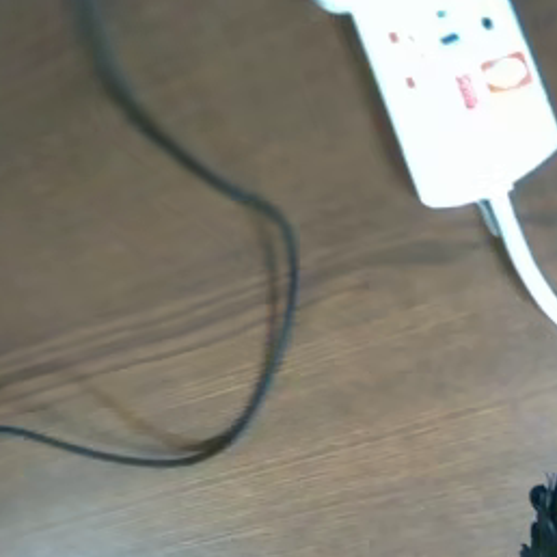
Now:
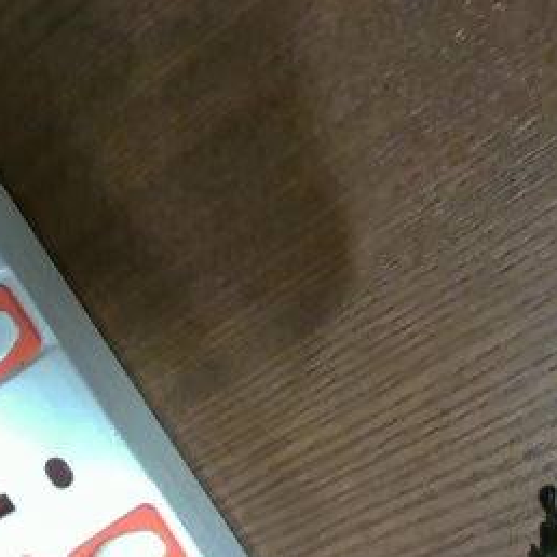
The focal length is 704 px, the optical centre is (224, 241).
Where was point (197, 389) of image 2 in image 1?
[542, 20]
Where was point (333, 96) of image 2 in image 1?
out of view
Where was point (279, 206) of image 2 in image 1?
out of view
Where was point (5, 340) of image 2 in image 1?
out of view
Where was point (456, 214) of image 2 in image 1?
out of view
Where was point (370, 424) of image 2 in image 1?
out of view
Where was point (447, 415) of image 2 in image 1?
out of view
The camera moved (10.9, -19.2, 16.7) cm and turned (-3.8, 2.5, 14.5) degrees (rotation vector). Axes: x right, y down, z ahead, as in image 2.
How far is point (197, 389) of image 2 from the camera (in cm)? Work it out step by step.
Same point in image 1: (542, 20)
Lens distortion: small
Corrected for the turn = (542, 20) rotated by (3.8, -2.5, -14.5) degrees = (443, -98)
Parallax in y = -98 − 389 = -487 px
Pixels from centre = -98 − 241 = -339 px
Depth = (focal length × move down − pixels from centre × move ahead) / parallax = (704 × (-19.2) − (-339) × 16.7) / (-487) = (-13516.8 − (-5661.3)) / (-487) = -7855.5 / (-487) = 16.1 cm
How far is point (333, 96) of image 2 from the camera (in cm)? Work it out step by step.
Same point in image 1: out of view, so can't triangulate
Depth ≈ 14.4 cm
